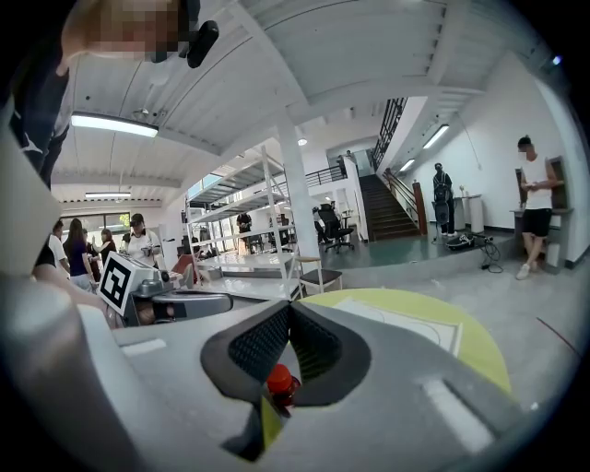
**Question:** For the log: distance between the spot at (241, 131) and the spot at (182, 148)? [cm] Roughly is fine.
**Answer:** 121 centimetres

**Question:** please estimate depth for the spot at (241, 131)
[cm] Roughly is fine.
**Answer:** 209 centimetres

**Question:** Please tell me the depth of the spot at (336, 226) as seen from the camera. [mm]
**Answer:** 3076 millimetres

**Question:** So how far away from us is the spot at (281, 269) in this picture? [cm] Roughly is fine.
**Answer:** 151 centimetres

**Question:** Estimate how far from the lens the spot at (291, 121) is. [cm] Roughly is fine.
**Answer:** 183 centimetres

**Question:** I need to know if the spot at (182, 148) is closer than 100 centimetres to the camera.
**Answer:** no

